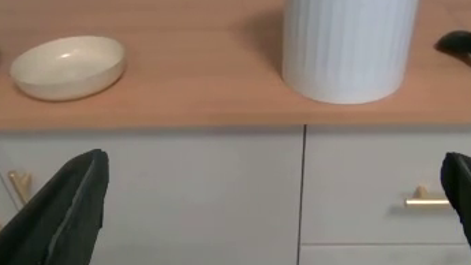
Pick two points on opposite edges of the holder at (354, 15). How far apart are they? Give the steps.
Actual size ≈ 13.1 cm
Edge pixels: (285, 13), (416, 18)
Size in the image = √((416 − 285)² + (18 − 13)²) = 131 px
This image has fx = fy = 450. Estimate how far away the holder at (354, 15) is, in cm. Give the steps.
Distance = focal length × actual size ÷ size in the image = 450 × 13.1 ÷ 131 = 45.0 cm
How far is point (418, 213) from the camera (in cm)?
59.5
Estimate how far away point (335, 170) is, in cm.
54.4
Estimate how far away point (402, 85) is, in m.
0.508
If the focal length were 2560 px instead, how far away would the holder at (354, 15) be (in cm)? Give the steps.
Distance = focal length × actual size ÷ size in the image = 2560 × 13.1 ÷ 131 = 256.0 cm
